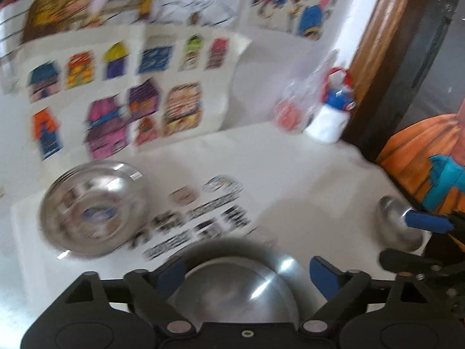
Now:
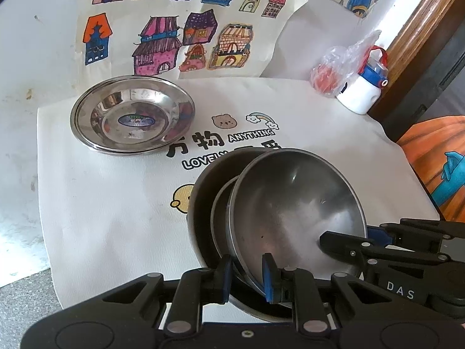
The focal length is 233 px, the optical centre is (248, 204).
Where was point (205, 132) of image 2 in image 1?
[164, 214]
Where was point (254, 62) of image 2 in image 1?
[209, 117]
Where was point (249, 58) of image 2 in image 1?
[203, 115]
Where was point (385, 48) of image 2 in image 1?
[347, 65]
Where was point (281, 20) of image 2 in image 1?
[228, 68]
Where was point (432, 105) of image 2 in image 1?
[407, 111]
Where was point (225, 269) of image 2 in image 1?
on the gripper
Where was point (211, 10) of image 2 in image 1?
[150, 79]
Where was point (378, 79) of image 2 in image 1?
[343, 103]
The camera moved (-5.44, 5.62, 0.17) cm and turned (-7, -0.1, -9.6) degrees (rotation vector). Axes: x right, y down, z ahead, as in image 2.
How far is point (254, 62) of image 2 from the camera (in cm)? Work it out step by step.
In image 1: (209, 117)
Lens distortion: too large to triangulate
Depth ≈ 40.9 cm
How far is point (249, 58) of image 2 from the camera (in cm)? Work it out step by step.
In image 1: (203, 115)
Lens distortion: too large to triangulate
Depth ≈ 39.7 cm
